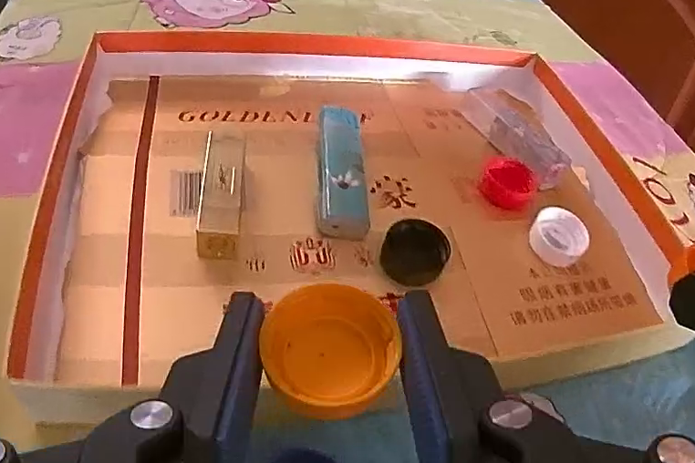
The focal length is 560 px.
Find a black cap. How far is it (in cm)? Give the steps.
Location: (415, 252)
Endpoints: (397, 286), (430, 221)
Size in pixels = √((430 - 397)² + (286 - 221)²) = 73 px
Physical size ≈ 3.3 cm
Distance = focal length × physical size / size in pixels = 560 × 3.3 / 73 = 25.3 cm
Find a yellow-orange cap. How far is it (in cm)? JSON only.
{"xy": [329, 362], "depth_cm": 11.6}
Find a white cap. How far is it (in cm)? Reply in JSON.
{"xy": [558, 237], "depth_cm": 26.1}
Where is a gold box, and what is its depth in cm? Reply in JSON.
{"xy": [221, 199], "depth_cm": 23.6}
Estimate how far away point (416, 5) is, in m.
0.495
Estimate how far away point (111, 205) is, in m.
0.247
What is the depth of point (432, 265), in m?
0.240
